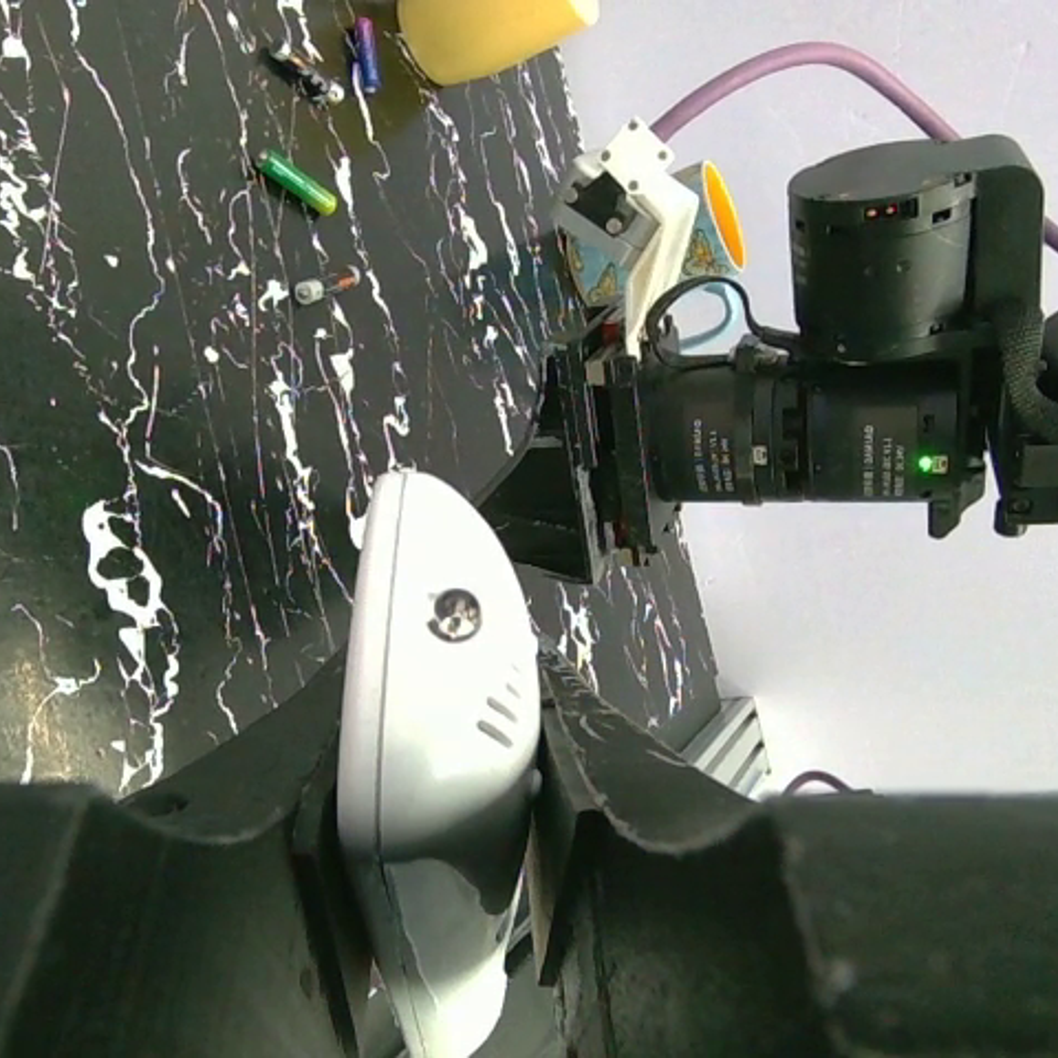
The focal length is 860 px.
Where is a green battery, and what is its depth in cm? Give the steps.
Position in the image: (272, 164)
Endpoints: (258, 155), (336, 209)
Size in the image = √((336 − 258)² + (209 − 155)²) = 95 px
True size ≈ 4.4 cm
Depth = focal length × true size ÷ size in the image = 860 × 4.4 ÷ 95 = 39.8 cm
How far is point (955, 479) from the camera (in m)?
0.291
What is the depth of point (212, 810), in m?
0.071
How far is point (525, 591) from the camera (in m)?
0.501
